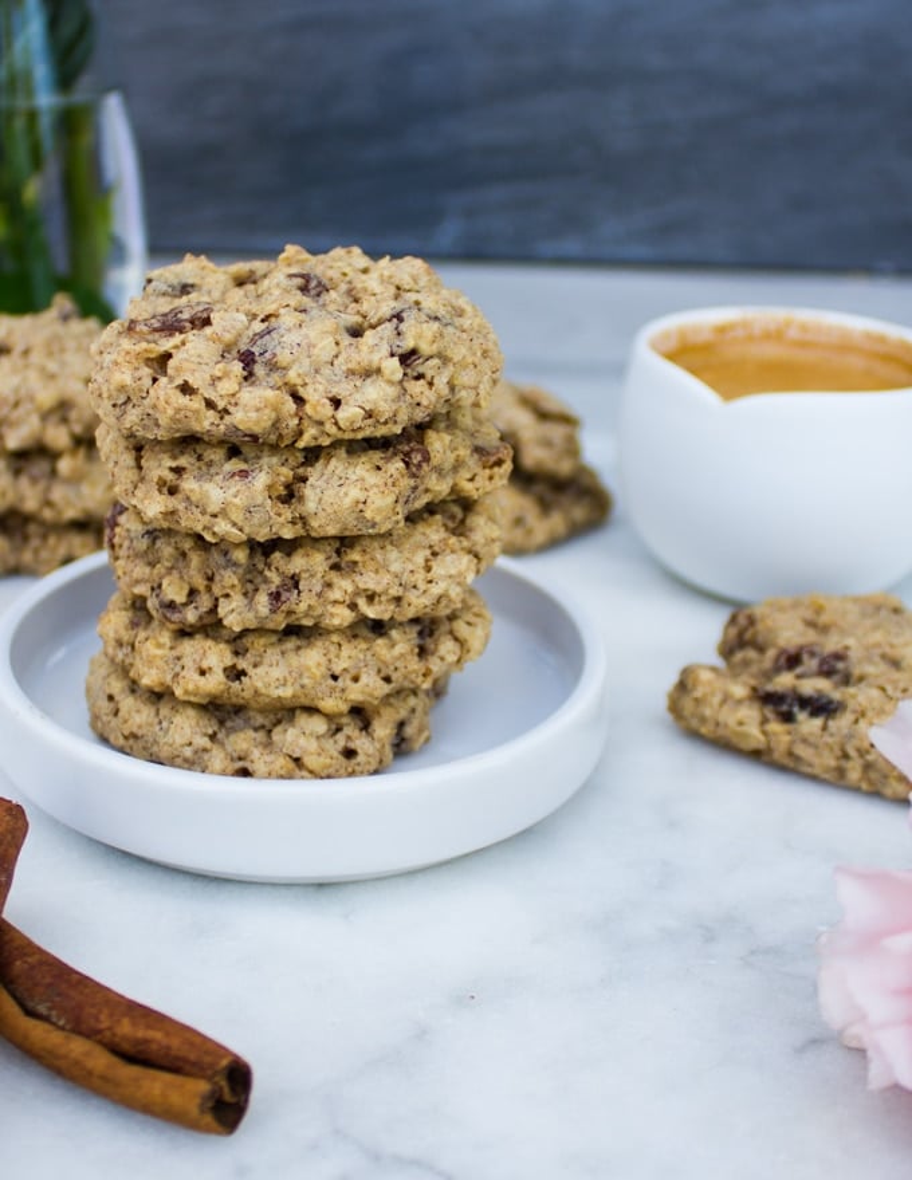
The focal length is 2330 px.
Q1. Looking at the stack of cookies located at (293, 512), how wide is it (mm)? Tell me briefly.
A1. Maybe 65 mm.

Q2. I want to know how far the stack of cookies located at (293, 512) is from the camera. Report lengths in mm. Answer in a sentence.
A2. I'd say 379 mm.

